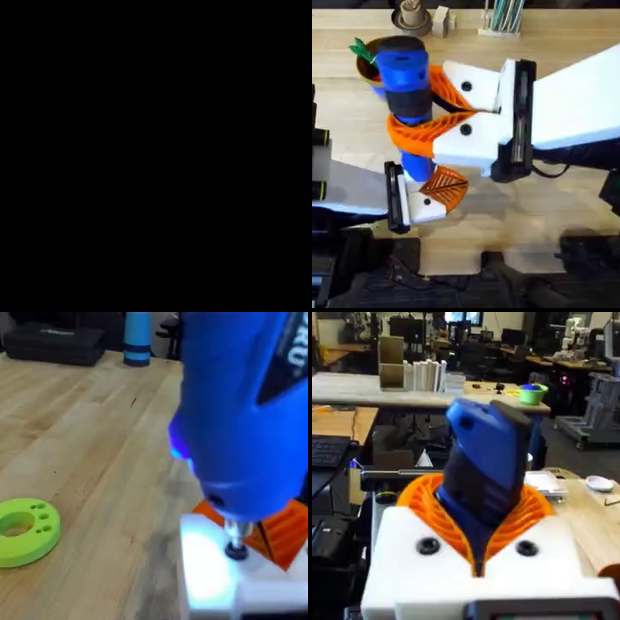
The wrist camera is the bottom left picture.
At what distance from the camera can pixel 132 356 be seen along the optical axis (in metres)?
0.859

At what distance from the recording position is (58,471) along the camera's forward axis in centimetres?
45.9

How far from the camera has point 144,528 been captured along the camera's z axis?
0.376 metres

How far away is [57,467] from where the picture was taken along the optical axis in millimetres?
465

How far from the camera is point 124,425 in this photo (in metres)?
0.586

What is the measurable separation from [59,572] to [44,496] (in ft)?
0.408

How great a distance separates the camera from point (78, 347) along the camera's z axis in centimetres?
80.8

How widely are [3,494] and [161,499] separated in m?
0.202

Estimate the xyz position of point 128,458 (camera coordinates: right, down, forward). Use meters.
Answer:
(-0.039, -0.011, 0.497)

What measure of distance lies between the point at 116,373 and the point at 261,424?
77.9cm

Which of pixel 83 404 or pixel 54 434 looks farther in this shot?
pixel 83 404

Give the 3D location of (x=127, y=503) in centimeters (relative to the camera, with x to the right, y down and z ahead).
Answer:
(-3.4, 5.0, 41.1)

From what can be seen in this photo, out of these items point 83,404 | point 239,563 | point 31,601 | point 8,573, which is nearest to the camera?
point 239,563

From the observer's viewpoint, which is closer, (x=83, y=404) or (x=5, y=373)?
(x=83, y=404)

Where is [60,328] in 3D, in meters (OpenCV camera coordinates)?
(-0.259, -0.381, 0.895)

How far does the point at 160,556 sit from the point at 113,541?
0.183 ft

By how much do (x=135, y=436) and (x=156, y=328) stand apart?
65.43 inches

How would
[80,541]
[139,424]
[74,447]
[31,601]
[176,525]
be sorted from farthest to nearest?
[139,424] → [74,447] → [176,525] → [80,541] → [31,601]

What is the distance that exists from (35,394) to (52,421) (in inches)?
5.33

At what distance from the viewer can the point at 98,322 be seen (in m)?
1.652

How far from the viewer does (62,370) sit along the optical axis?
807mm

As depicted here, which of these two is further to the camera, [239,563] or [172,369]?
[172,369]

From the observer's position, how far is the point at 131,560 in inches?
13.26
